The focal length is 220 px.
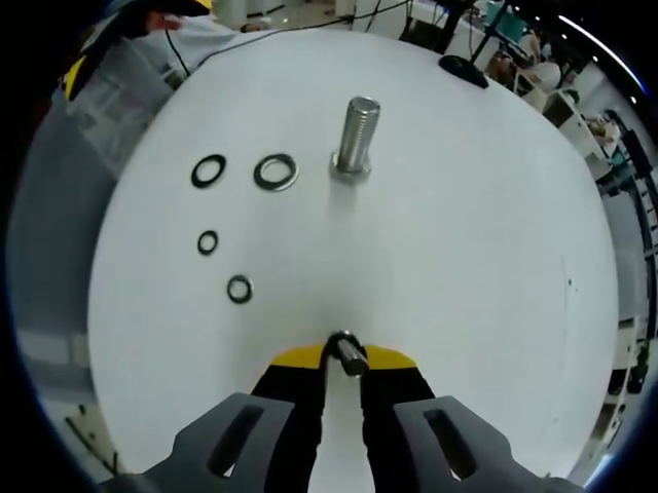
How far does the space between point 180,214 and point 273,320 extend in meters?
0.11

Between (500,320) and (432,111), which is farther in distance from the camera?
(432,111)

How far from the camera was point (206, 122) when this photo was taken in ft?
0.55

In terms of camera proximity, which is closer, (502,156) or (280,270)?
(280,270)

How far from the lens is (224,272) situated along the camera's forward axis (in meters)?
0.13

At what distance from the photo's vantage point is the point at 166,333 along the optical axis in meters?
0.12

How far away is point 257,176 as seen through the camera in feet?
0.51

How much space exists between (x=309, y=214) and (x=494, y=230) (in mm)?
166

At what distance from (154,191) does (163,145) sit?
63 mm

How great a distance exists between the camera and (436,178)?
171 mm

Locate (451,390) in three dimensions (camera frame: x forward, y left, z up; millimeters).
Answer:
(125, -89, -107)

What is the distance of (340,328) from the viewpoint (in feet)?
0.43

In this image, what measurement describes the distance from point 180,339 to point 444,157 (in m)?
0.27

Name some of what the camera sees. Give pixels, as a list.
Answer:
- small bolt (351, 356)

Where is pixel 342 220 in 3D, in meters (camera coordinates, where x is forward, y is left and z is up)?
(0.151, -0.005, 0.021)

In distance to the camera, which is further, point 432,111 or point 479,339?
point 432,111

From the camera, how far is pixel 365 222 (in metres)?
0.15

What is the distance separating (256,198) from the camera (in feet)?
0.49
